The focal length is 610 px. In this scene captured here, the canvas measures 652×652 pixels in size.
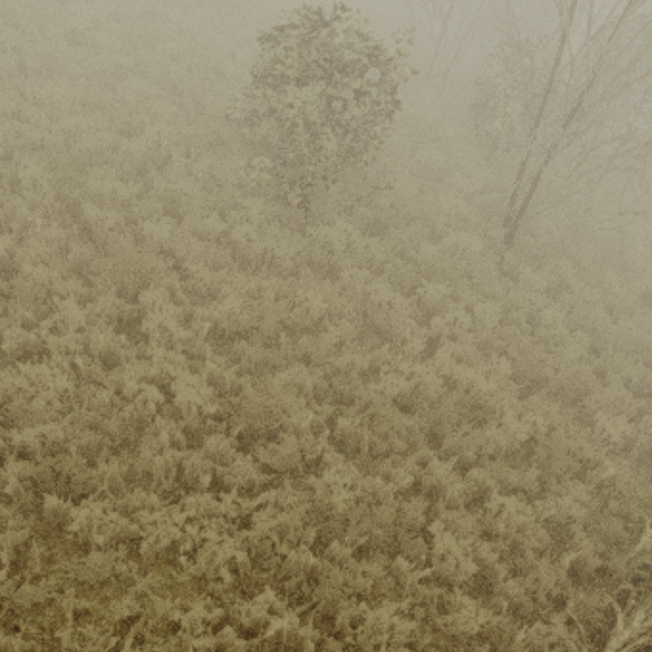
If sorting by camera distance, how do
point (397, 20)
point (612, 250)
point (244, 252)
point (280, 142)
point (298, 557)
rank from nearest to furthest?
point (298, 557) → point (244, 252) → point (280, 142) → point (612, 250) → point (397, 20)

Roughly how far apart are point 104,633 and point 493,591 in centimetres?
398

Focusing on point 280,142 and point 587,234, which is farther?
point 587,234

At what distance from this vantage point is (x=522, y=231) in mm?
12541

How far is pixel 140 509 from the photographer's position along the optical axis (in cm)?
632

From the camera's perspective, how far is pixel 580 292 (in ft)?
36.7

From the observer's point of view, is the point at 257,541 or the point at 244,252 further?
the point at 244,252

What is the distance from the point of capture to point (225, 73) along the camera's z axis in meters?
14.8

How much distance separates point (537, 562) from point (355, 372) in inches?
125

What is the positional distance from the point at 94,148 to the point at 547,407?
8271 millimetres

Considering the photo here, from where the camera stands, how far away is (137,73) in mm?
13687

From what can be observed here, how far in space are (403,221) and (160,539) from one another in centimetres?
772

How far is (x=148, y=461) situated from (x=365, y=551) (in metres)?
2.52

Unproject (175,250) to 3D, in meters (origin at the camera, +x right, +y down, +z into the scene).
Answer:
(-2.25, -1.13, 9.57)

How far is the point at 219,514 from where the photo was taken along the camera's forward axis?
6261 mm

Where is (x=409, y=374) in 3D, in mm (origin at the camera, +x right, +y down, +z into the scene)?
(1146, 672, 8196)

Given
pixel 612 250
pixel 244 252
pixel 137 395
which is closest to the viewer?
pixel 137 395

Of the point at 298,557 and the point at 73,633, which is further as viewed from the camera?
the point at 298,557

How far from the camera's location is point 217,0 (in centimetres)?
1785

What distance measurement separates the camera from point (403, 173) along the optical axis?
13042mm

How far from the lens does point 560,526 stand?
295 inches

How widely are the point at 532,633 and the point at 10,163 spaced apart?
9.92 m

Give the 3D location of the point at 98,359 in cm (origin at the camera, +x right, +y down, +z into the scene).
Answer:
(-267, 42, 749)
